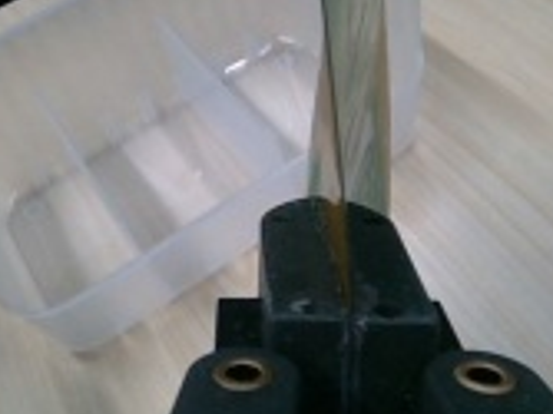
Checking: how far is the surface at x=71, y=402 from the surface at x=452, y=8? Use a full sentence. The direct distance between the surface at x=71, y=402 and the surface at x=452, y=8 works out to 321 mm.
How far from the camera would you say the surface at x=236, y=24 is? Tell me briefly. The depth at the surface at x=236, y=24 is 436 mm.
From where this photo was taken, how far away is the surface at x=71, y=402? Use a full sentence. The estimated depth of the surface at x=71, y=402 from the camera is 328 mm.
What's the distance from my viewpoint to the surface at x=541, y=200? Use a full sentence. The distance between the lens and the surface at x=541, y=200 is 350 mm.
